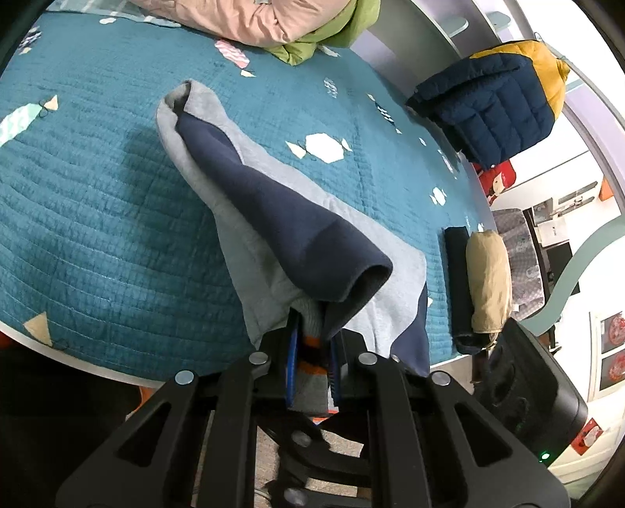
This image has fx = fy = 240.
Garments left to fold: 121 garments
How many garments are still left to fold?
There are 121 garments left to fold.

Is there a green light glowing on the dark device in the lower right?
Yes, there is.

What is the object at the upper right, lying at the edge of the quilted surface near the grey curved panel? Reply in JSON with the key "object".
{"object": "navy and yellow padded jacket"}

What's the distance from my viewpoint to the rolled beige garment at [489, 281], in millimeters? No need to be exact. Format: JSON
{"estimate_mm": 441}

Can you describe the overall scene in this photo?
A robotic gripper is at a piece of grey and navy clothing on a teal quilted surface with a patchwork-style print. Other clothes lie around the edges, including a peach-pink item and a navy and yellow padded one. Part of a room is visible on the right.

